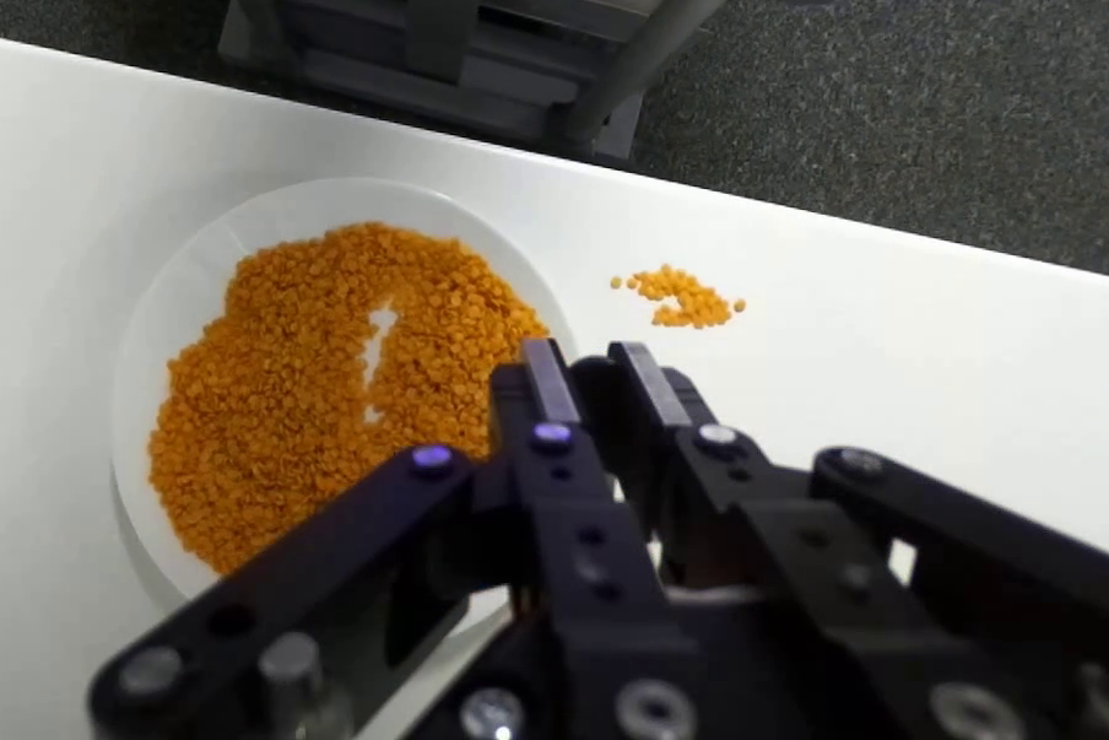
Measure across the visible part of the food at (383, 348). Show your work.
Physical span ≈ 15.2 cm
Endpoints: (151, 453), (511, 291)
Apparent span = √((511 − 151)² + (453 − 291)²) = 395 px
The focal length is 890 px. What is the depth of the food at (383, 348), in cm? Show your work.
Distance from the camera = focal length × physical span ÷ apparent span = 890 × 15.2 ÷ 395 = 34.2 cm
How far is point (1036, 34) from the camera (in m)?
1.345
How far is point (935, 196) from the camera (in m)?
1.309
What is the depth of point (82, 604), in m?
0.349
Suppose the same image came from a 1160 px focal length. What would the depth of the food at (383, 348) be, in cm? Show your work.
Distance from the camera = focal length × physical span ÷ apparent span = 1160 × 15.2 ÷ 395 = 44.6 cm
